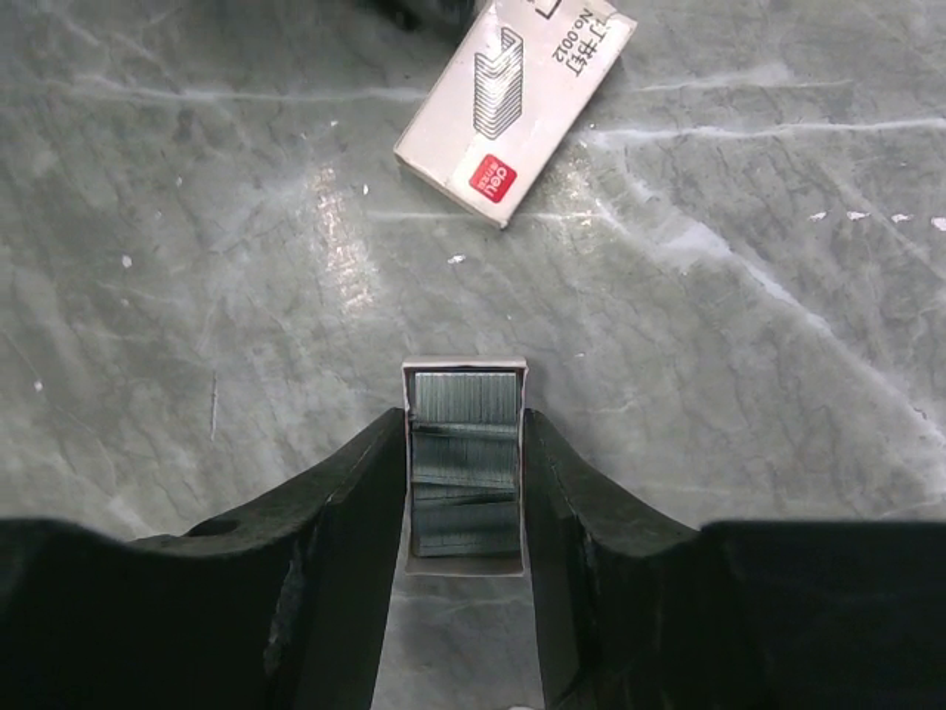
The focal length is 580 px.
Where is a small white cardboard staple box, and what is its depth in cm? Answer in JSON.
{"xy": [419, 565], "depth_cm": 15.5}
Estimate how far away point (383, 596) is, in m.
0.118
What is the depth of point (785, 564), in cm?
3.2
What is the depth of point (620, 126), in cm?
14.4
